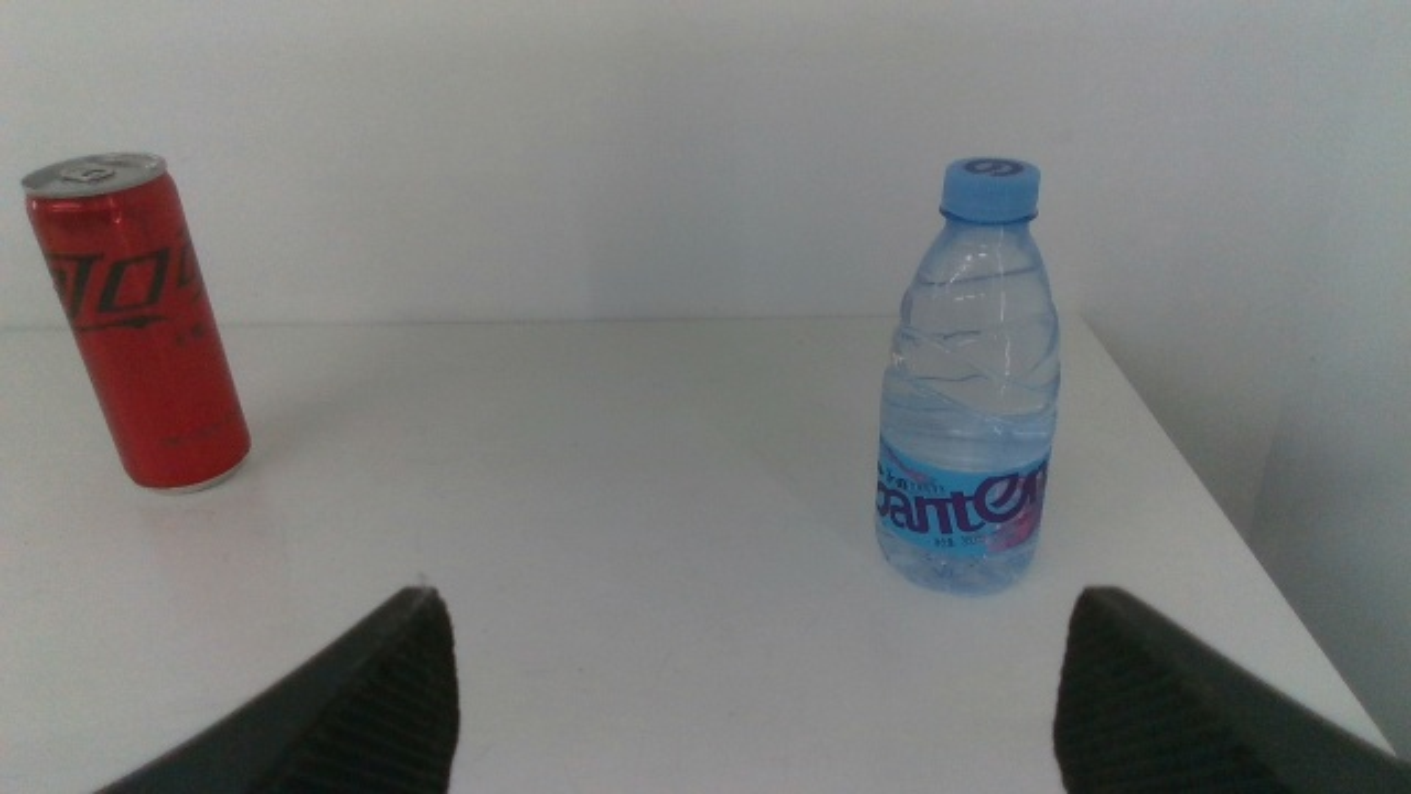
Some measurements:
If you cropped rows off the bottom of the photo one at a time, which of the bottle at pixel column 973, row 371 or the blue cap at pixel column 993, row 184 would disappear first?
The bottle.

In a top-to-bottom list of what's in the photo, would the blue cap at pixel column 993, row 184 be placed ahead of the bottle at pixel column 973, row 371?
Yes.

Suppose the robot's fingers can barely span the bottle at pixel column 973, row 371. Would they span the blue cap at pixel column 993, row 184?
Yes.

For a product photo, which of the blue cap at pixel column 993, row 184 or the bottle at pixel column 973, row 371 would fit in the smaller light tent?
The blue cap.

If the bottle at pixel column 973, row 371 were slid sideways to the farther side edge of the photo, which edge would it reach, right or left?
Left.

